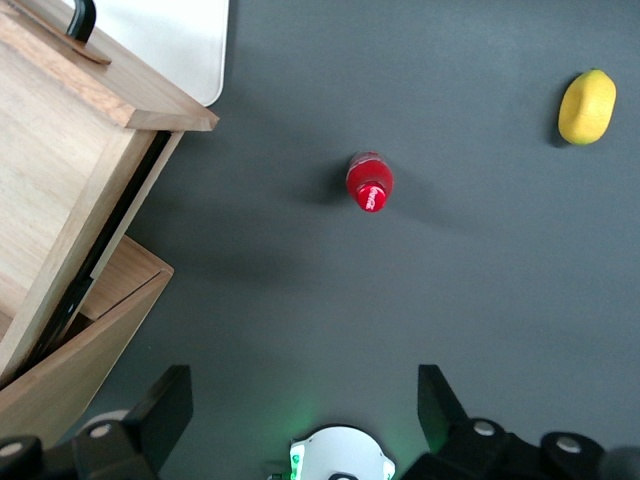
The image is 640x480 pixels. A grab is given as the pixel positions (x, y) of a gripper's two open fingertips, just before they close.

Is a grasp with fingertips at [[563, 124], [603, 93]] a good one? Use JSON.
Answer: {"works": false, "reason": "too_narrow"}

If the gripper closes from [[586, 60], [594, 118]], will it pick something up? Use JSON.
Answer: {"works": false, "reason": "finger_hits_object"}

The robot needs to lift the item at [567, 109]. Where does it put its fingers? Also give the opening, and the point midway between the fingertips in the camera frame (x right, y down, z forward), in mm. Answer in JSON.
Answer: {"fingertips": [[550, 135], [617, 82]], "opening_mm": 89, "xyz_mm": [316, -160, 466]}

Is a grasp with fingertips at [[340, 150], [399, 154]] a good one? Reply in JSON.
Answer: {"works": false, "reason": "misses"}

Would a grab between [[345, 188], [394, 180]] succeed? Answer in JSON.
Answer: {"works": true}

